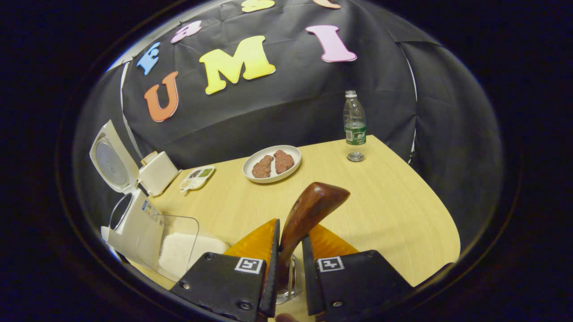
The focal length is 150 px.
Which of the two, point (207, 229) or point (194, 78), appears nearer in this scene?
point (207, 229)

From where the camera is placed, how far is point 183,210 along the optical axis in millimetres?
364

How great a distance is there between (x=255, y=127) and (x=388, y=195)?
0.592m

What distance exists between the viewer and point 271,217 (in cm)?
29.2

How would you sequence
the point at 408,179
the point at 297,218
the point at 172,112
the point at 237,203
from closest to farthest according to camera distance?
the point at 297,218 < the point at 408,179 < the point at 237,203 < the point at 172,112

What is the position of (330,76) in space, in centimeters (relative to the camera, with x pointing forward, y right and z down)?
(49.3, 18.8, -43.3)

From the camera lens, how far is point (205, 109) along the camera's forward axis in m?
0.579

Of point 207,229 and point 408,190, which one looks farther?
point 207,229

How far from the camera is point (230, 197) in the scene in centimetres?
38.7

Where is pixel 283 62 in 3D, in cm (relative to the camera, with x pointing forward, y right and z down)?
(47.8, -1.8, -50.1)

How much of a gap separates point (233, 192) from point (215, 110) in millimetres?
468

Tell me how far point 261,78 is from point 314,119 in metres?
0.320

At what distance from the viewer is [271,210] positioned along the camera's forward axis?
311mm

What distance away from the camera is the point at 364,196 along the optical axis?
10.72 inches

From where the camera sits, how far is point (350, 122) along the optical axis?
33.3 centimetres

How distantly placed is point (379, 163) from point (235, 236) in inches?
16.71

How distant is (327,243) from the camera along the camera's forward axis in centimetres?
9.0
